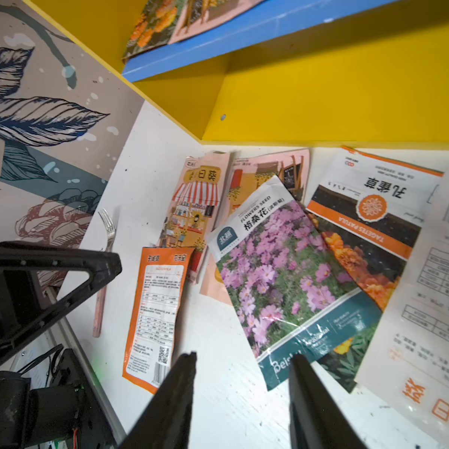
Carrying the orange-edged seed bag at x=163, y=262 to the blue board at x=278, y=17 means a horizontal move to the right in the frame.
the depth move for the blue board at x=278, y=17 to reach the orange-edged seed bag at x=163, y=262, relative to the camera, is farther
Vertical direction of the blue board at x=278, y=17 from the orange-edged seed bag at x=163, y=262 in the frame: up
